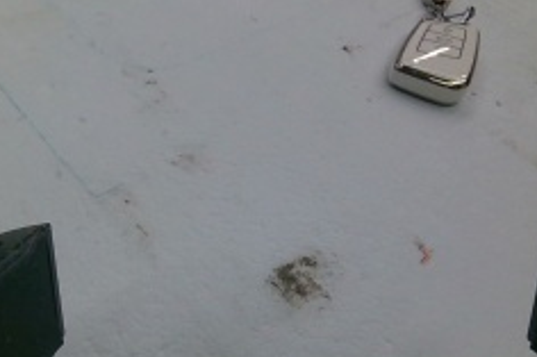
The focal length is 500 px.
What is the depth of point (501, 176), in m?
0.24
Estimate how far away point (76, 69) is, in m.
0.25
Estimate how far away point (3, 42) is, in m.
0.26
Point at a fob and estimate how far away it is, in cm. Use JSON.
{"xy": [431, 71], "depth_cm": 25.6}
